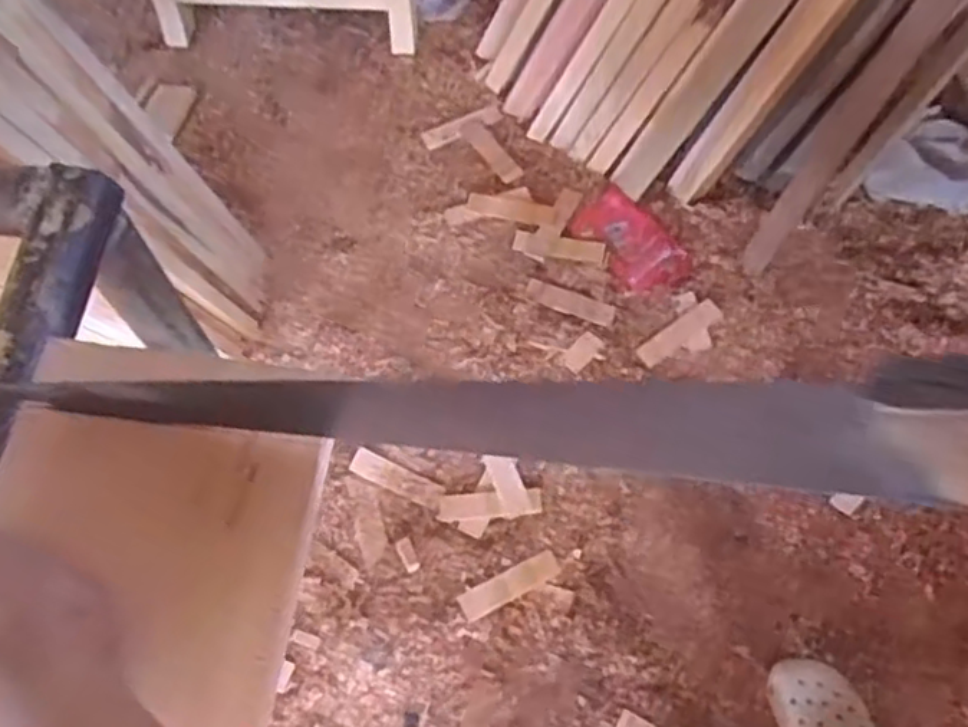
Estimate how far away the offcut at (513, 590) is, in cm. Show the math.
Edge pixels: (461, 610), (557, 560)
Actual span ≈ 15.3 cm
Span in the image = √((557 - 461)² + (610 - 560)²) = 108 px
Focal length ≈ 880 px
Distance = focal length · actual span / span in the image = 880 · 15.3 / 108 = 124.7 cm
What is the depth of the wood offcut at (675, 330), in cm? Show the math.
Edge pixels: (642, 363), (717, 305)
Actual span ≈ 15.1 cm
Span in the image = √((717 - 642)² + (363 - 305)²) = 95 px
Distance = focal length · actual span / span in the image = 880 · 15.1 / 95 = 139.9 cm
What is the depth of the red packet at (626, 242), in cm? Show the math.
Edge pixels: (593, 195), (675, 285)
Actual span ≈ 20.1 cm
Span in the image = √((675 - 593)² + (285 - 195)²) = 122 px
Distance = focal length · actual span / span in the image = 880 · 20.1 / 122 = 145.0 cm
